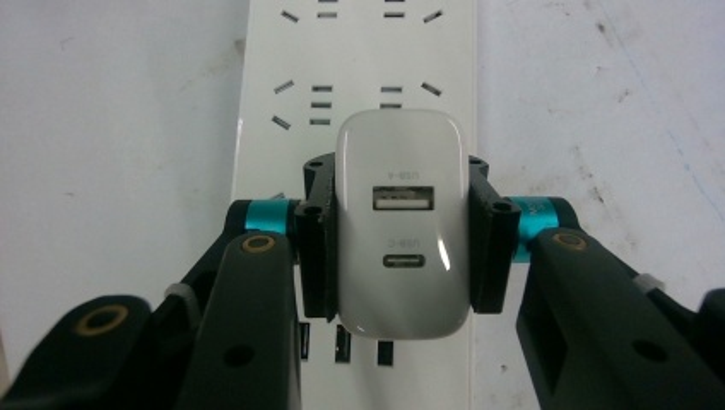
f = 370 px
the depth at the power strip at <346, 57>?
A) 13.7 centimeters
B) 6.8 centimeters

A

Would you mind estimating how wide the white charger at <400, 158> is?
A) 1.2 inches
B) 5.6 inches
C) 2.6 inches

A

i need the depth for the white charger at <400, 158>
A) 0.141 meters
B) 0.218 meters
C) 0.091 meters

C

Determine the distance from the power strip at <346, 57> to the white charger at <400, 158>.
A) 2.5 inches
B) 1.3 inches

A

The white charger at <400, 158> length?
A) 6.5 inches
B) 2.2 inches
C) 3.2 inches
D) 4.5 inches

B

